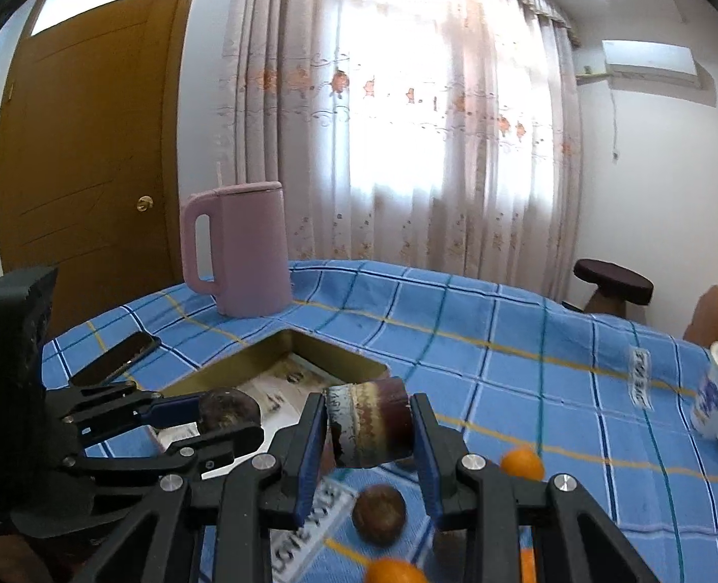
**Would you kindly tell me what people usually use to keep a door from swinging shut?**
A doorstop

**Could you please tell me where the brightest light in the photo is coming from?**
The window behind the curtains

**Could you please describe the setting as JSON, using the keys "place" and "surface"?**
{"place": "indoor room", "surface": "cloth-covered table"}

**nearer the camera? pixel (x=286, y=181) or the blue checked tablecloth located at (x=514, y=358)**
blue checked tablecloth located at (x=514, y=358)

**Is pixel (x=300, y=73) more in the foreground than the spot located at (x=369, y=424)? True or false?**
false

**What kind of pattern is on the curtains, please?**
Floral, with orange flowers

